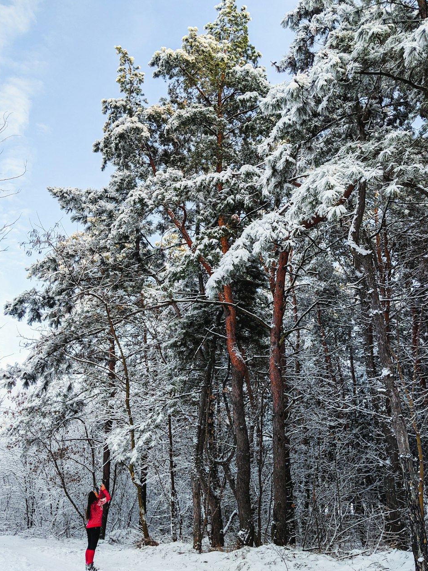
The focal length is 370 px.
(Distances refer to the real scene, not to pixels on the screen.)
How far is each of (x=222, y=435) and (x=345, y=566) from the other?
6303mm

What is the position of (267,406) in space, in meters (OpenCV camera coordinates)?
(1.73, 3.91, 11.98)

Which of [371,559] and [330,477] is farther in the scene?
[330,477]

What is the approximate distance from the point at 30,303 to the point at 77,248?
2.36 m

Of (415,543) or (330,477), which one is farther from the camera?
(330,477)

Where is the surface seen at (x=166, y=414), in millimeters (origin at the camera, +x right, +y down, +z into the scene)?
(-1331, 3569, 10201)

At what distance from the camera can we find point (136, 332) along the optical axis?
13382mm

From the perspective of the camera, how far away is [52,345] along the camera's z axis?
11137 millimetres

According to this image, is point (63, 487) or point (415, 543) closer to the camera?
point (415, 543)

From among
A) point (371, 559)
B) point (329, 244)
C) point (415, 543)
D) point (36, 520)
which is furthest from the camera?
point (36, 520)

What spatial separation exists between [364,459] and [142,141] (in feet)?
41.9

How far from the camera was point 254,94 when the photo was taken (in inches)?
391

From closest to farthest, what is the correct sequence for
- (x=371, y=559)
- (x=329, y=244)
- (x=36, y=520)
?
(x=371, y=559) → (x=329, y=244) → (x=36, y=520)

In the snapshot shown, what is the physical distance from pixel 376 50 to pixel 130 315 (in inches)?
340

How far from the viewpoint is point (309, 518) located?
30.6 ft

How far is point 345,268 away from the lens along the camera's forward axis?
1317 centimetres

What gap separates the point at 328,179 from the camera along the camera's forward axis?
5555mm

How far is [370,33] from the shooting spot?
6014 mm

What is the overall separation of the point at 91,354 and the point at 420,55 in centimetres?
1090

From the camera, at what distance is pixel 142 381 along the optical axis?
12.8m

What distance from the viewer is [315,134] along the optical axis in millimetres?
7924

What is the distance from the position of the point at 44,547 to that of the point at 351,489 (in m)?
9.33

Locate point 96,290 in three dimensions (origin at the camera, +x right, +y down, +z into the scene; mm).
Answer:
(-3674, 151, 11566)
